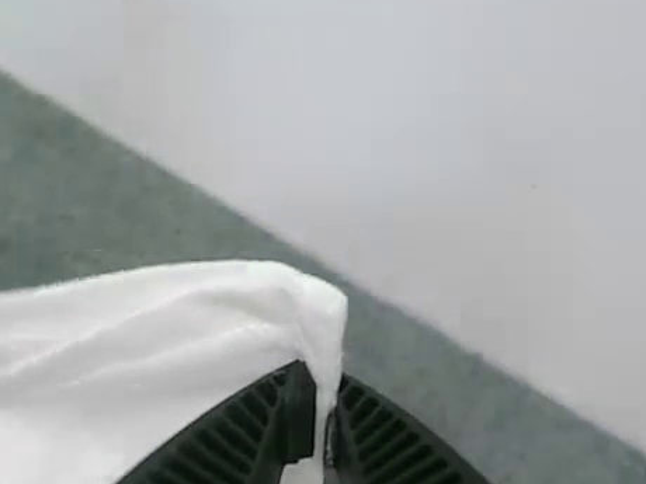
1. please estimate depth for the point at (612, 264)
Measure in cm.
38.9 centimetres
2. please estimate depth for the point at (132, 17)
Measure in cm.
38.8 centimetres
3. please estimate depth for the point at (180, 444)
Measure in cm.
10.1 centimetres
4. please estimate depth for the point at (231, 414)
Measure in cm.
11.3 centimetres
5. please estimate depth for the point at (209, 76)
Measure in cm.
39.7 centimetres
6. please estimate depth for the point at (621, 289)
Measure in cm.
39.8 centimetres
